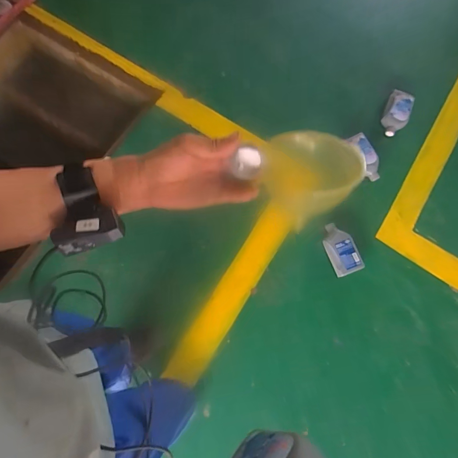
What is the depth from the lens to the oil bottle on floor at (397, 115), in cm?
155.7
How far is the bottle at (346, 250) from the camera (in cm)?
139.5
